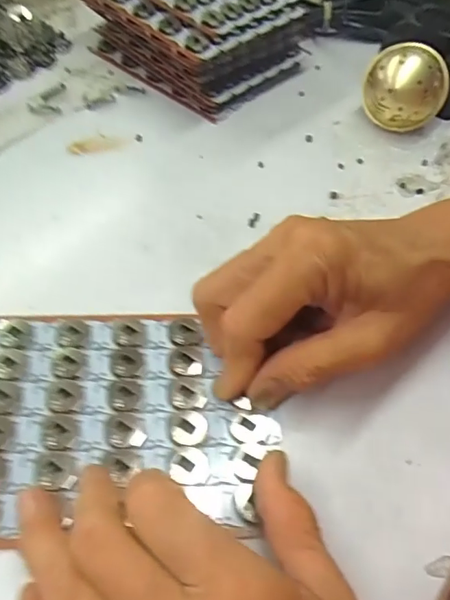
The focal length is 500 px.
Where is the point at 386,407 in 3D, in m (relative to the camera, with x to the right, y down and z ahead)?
(0.082, 0.055, 0.255)

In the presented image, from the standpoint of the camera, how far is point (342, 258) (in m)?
0.212

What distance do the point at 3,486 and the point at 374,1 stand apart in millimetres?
480

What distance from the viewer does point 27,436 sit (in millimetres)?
237

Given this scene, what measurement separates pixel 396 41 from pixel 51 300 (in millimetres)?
310

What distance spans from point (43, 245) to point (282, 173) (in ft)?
0.563

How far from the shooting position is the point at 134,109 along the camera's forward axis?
391mm

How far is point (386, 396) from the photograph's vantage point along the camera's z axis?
0.842ft

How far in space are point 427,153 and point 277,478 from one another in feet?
0.924

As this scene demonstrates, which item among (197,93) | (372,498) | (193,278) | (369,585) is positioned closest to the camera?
(369,585)

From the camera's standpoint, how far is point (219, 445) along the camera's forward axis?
0.241 meters

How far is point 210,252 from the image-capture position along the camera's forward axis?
0.313 metres

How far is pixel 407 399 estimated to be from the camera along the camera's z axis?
0.258 meters

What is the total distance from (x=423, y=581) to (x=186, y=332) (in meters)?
0.158

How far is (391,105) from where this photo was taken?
14.38 inches

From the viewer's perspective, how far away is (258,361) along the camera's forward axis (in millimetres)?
232

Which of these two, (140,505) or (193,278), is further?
(193,278)

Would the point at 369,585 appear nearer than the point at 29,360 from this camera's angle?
Yes

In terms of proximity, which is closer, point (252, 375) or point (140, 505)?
point (140, 505)

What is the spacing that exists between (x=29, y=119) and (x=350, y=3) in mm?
300

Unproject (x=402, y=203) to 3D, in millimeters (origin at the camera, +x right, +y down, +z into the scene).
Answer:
(124, -68, 352)

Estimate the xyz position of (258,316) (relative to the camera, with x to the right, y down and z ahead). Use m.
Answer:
(0.015, 0.007, 0.219)

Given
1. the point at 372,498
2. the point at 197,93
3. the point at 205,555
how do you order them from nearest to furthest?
the point at 205,555, the point at 372,498, the point at 197,93
